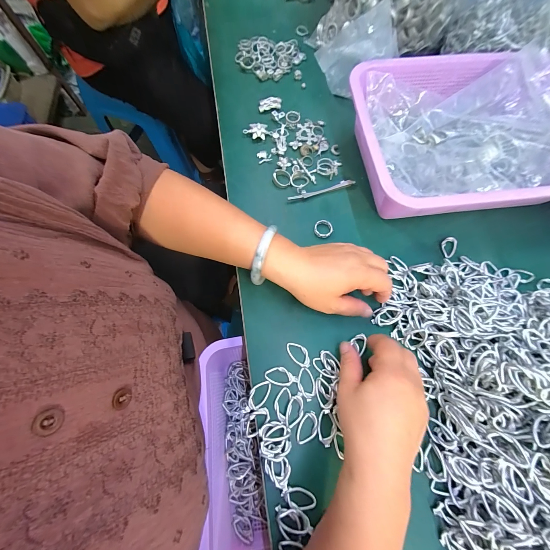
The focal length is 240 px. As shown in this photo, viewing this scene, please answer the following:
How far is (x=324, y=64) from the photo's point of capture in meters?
0.372

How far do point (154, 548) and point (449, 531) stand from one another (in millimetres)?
262

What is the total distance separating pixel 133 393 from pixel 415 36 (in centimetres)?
58.9

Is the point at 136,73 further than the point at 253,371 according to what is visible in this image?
Yes

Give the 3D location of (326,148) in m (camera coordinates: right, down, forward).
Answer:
(0.079, -0.195, 0.367)

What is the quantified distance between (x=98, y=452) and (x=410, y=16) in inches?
23.75

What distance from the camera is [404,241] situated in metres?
0.331

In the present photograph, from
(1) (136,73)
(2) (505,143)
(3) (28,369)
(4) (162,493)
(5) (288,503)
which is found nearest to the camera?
(3) (28,369)

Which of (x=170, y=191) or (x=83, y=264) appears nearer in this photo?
(x=83, y=264)

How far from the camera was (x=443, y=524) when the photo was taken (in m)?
0.228

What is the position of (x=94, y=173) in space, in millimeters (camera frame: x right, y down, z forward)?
(-154, -87, 203)

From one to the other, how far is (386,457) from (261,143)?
0.399 meters

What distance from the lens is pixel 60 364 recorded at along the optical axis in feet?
0.452

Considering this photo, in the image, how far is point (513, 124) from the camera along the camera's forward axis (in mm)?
305

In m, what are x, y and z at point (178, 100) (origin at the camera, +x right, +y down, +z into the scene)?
(-0.277, -0.505, 0.689)

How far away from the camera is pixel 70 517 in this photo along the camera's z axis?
12.2 centimetres

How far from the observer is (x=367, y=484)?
17.1cm

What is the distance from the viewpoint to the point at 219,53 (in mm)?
424

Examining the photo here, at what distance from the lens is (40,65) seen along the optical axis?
109.8 centimetres

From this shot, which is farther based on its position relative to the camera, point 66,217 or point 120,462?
point 66,217

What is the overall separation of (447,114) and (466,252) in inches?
7.81

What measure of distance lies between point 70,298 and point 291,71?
482 millimetres

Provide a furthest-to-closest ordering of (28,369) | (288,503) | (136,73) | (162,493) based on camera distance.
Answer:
(136,73) → (288,503) → (162,493) → (28,369)
